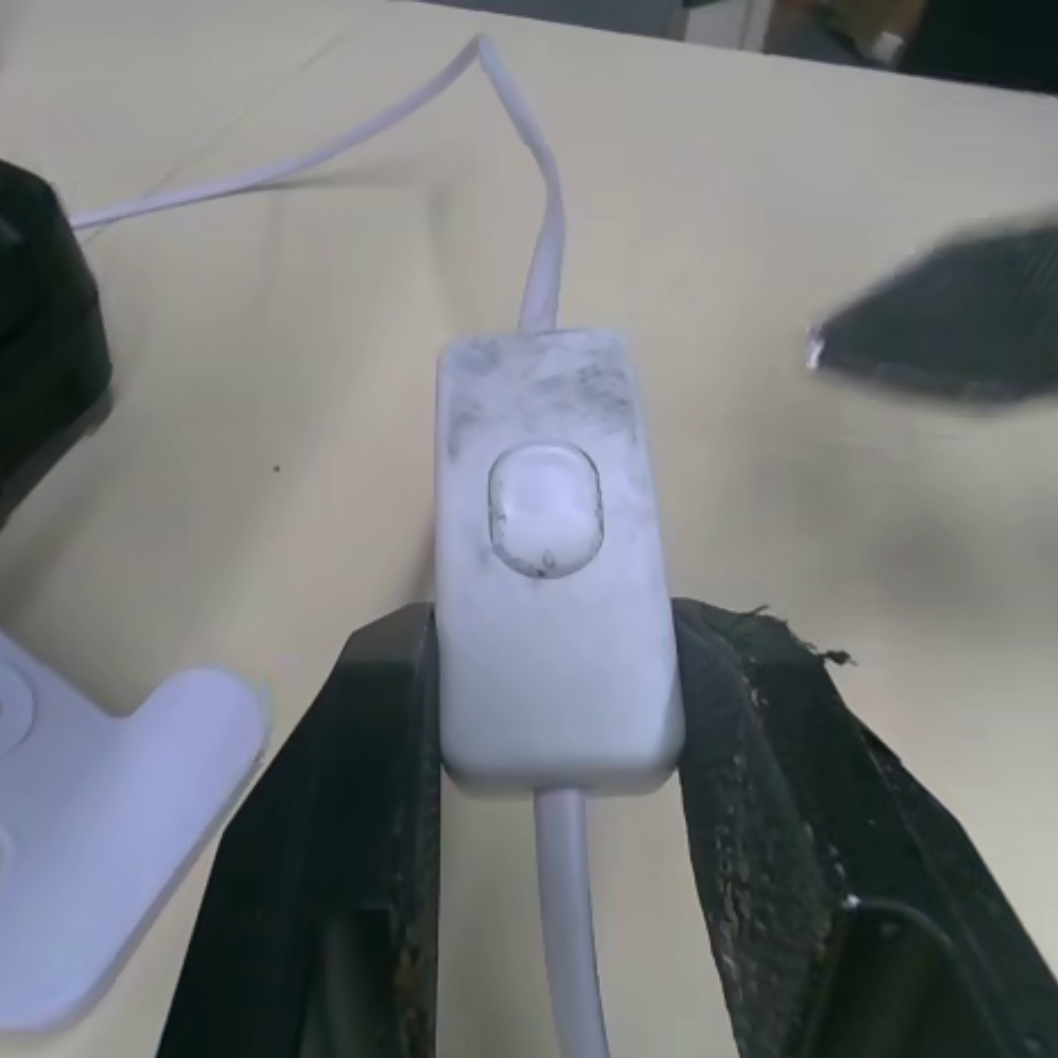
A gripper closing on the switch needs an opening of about 1.2 cm.
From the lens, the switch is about 9.1 cm away.
